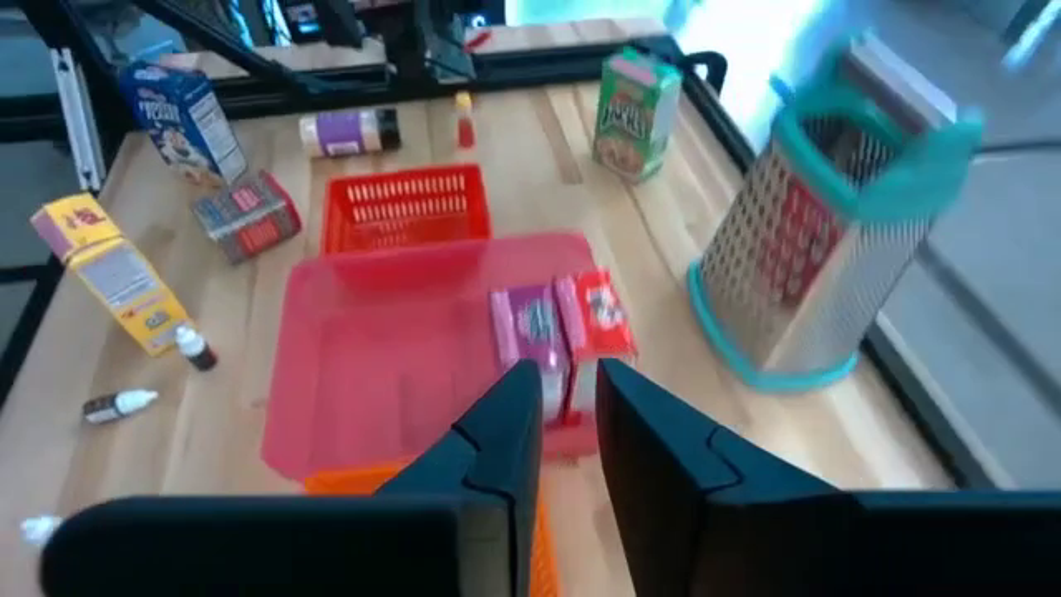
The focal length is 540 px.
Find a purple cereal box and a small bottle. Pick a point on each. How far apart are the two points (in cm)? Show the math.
Purple cereal box: pixel (528, 334), depth ≈ 33.4 cm
Small bottle: pixel (193, 347), depth ≈ 43.8 cm
Offset across the image ≈ 27.4 cm
Depth offset = 43.8 - 33.4 = 10.4 cm
Total distance = sqrt(offset across the image^2 + depth offset^2) = sqrt(27.4^2 + 10.4^2) = 29.3 cm
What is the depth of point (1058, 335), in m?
1.540
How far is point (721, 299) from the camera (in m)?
0.467
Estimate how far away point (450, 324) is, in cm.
49.3
